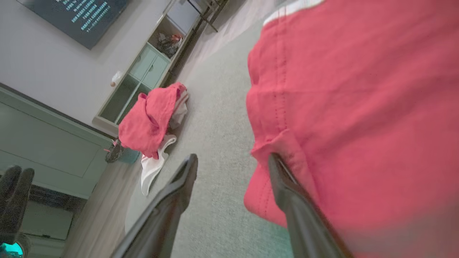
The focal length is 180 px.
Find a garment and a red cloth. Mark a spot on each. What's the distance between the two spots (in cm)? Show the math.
Garment: at (148, 176), depth ≈ 31.0 cm
Red cloth: at (142, 127), depth ≈ 30.9 cm
Difference across the image ≈ 8.7 cm
Depth difference = 31.0 - 30.9 = 0.1 cm
Total distance = sqrt(difference across the image^2 + depth difference^2) = sqrt(8.7^2 + 0.1^2) = 8.7 cm
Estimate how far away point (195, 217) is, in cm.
18.9
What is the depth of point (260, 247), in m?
0.12
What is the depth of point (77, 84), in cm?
170.4
